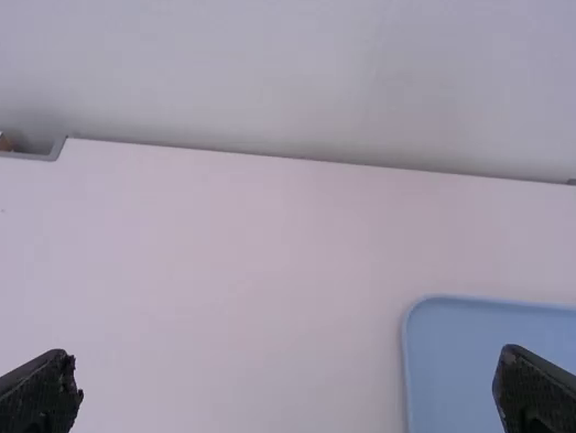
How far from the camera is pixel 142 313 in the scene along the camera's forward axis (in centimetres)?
34.2

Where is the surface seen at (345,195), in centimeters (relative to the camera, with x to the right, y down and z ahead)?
(5.5, -2.0, 42.0)

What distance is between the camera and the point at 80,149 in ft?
1.40

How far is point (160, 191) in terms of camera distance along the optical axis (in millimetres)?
406

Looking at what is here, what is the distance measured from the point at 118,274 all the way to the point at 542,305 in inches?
14.04

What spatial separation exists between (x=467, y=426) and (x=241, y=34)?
13.75 inches

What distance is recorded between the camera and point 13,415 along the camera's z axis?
0.244 ft

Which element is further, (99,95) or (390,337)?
(99,95)

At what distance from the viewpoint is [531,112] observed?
40.2cm

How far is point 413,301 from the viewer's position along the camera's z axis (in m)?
0.37

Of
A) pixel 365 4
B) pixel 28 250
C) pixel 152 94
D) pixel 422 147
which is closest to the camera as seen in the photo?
pixel 365 4

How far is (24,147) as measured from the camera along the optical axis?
48.1 cm

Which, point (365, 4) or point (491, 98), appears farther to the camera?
point (491, 98)

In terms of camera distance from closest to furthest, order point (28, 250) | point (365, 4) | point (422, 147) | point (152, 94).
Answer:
1. point (365, 4)
2. point (28, 250)
3. point (152, 94)
4. point (422, 147)

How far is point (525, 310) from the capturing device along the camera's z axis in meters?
0.36

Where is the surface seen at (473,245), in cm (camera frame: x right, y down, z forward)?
(17.1, 2.6, 40.1)

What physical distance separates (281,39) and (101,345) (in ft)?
0.93

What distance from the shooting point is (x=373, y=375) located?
1.084ft

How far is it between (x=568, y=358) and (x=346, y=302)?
18.2cm

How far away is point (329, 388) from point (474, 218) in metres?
0.22

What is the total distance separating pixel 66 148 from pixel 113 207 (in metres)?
0.09

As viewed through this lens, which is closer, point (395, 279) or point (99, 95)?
point (395, 279)

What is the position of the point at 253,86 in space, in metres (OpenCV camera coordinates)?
(-0.032, -0.120, 0.397)
